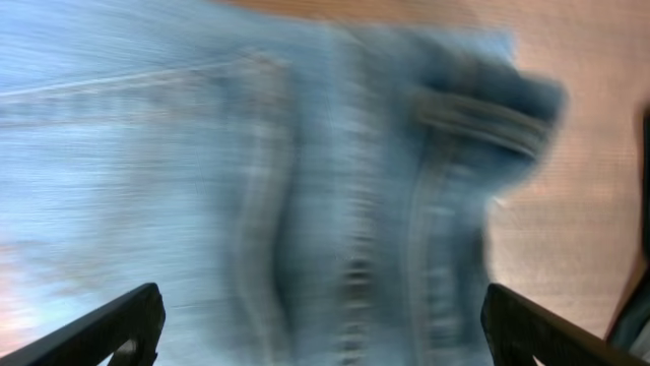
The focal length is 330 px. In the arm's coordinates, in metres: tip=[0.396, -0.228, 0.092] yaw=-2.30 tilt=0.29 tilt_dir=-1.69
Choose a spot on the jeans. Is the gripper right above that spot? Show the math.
Jeans: pixel (258, 161)
Spot straight below the gripper: (282, 194)
Error right in the image ≈ -0.012 m
Error up in the image ≈ 0.020 m
Image right, in the arm's axes = (cos(yaw), sin(yaw)) = (cos(-2.30), sin(-2.30)) = (-0.666, -0.746)
Image up, in the arm's axes = (-sin(yaw), cos(yaw)) = (0.746, -0.666)
Move = error right * image right + error up * image up = -0.012 * (-0.666, -0.746) + 0.020 * (0.746, -0.666) = (0.023, -0.004) m
Target = tip + move = (0.396, -0.228) + (0.023, -0.004) = (0.419, -0.232) m
Length of the move = sqrt(0.023^2 + (-0.004)^2) = 0.023 m
Lined up (within 0.02 m)? 0.023 >= 0.02, so no
